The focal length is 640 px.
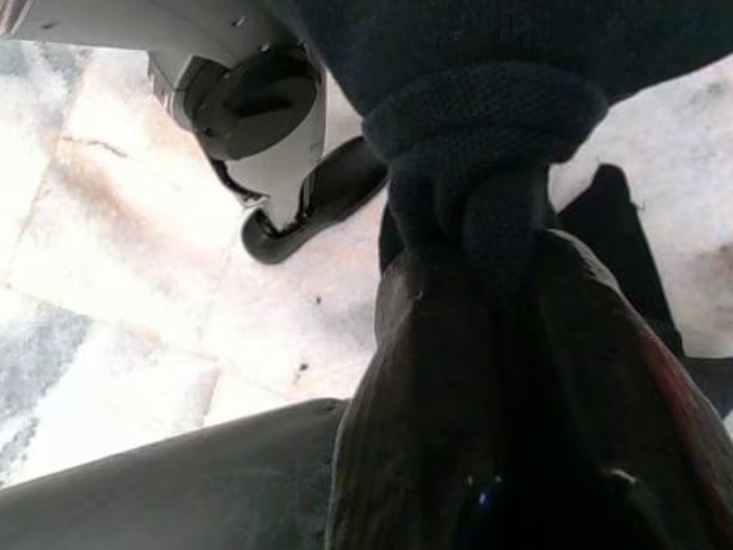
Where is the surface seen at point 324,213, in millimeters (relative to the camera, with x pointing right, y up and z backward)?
(-42, 62, -645)

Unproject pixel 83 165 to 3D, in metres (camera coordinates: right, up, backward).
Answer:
(-0.320, 0.125, -0.732)

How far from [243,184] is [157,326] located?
0.35m

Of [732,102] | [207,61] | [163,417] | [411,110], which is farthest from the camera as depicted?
[163,417]

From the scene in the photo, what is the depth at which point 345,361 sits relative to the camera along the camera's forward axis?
65.7 centimetres

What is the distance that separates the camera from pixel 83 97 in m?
0.74

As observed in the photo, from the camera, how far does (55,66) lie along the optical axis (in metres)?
0.75

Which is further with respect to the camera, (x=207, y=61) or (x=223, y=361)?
(x=223, y=361)

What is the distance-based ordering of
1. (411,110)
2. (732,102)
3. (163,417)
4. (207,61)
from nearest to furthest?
(411,110) → (207,61) → (732,102) → (163,417)

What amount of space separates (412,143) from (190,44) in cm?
21.7

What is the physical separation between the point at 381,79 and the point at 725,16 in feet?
0.18

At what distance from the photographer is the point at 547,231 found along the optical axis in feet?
0.26

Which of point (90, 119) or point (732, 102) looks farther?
point (90, 119)

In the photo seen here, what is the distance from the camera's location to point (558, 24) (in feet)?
0.26

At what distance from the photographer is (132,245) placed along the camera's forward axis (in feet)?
2.35

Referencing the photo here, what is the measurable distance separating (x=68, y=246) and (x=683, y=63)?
74.7 cm

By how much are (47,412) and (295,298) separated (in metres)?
0.31

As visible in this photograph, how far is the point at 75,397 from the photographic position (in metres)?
0.72

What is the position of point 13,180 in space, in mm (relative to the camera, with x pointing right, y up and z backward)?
(-408, 110, -751)

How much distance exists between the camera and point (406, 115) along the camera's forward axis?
0.08 metres

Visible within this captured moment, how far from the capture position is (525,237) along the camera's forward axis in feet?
0.25

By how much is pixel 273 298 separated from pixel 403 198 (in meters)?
0.60

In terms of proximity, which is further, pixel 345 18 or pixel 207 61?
pixel 207 61
